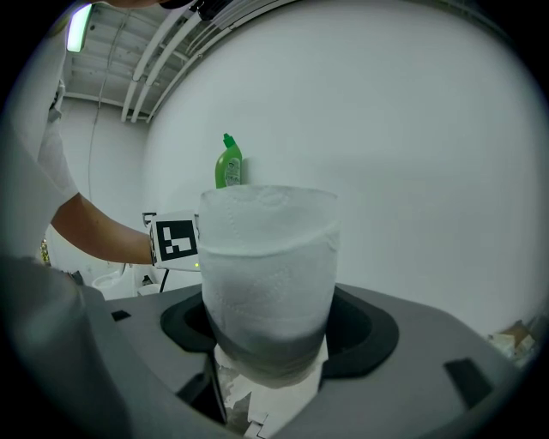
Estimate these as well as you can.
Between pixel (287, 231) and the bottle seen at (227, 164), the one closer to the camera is pixel (287, 231).
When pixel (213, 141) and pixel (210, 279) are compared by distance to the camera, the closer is pixel (210, 279).
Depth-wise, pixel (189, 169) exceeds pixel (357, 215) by 32.6cm.
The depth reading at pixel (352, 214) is 25.7cm.
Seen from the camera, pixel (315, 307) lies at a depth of 7.0cm.
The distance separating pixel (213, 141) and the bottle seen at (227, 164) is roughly 26.2cm.
